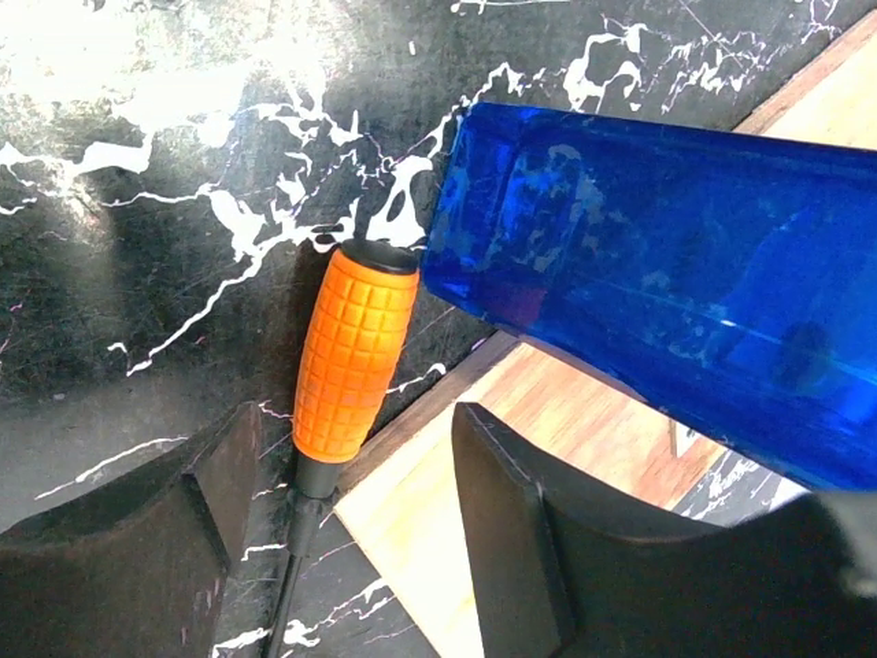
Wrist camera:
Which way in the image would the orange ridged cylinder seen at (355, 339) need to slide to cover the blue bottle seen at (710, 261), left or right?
Right
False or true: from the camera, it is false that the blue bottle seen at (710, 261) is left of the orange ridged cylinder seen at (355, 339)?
True
